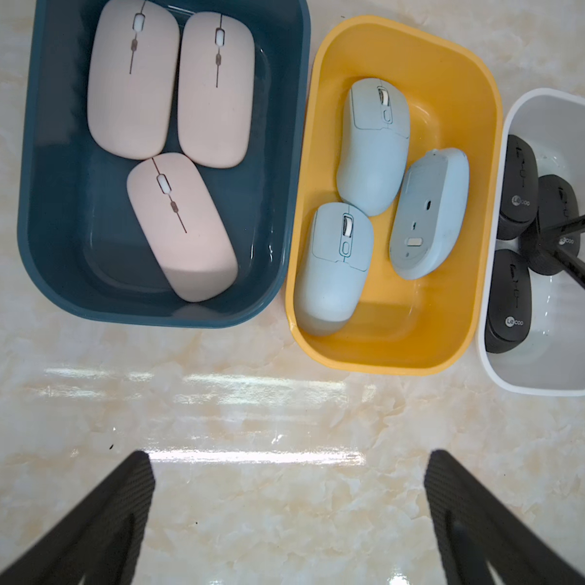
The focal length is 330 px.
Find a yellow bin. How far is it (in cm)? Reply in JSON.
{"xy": [460, 313], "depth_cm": 27.9}
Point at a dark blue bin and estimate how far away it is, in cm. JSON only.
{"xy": [50, 203], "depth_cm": 21.3}
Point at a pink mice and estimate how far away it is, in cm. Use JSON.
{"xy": [182, 227], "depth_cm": 24.7}
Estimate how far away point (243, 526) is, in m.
0.30
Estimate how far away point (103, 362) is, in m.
0.26
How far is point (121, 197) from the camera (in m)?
0.26
